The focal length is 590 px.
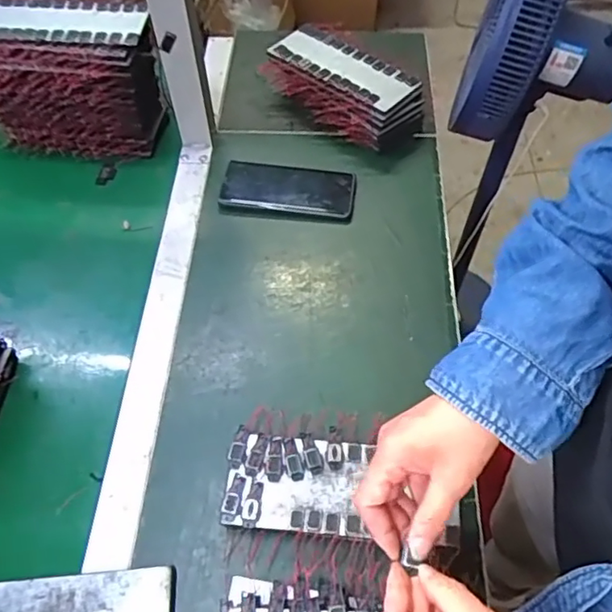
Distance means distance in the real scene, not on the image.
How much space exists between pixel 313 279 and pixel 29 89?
0.408 metres

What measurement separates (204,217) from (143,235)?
7.6 cm

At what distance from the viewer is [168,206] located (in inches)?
28.12

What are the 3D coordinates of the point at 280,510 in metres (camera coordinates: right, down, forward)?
(-0.022, 0.174, 0.500)

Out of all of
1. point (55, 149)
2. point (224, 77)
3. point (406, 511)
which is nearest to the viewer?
point (406, 511)

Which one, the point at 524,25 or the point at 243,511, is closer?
the point at 243,511

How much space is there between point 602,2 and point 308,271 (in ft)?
6.606

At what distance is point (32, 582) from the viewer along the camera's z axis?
48.8 cm

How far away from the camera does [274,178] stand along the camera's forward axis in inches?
28.79

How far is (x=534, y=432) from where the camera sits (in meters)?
0.380

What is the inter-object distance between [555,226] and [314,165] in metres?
0.402

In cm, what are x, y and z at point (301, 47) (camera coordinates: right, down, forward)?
(-0.5, -34.4, 78.5)

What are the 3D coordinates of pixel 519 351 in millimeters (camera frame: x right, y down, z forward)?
(138, 29, 379)

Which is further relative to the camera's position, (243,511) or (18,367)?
(18,367)

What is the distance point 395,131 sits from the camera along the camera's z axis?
0.752 metres

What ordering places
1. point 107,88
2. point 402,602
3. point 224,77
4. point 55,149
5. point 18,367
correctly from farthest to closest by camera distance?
point 224,77, point 55,149, point 107,88, point 18,367, point 402,602

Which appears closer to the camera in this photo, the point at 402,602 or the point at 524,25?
the point at 402,602

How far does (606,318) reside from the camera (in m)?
0.376

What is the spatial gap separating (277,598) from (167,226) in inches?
16.69

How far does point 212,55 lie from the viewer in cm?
86.7

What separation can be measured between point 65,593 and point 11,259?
0.394 metres

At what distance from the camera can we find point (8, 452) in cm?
57.0

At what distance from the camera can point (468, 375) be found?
1.267 ft
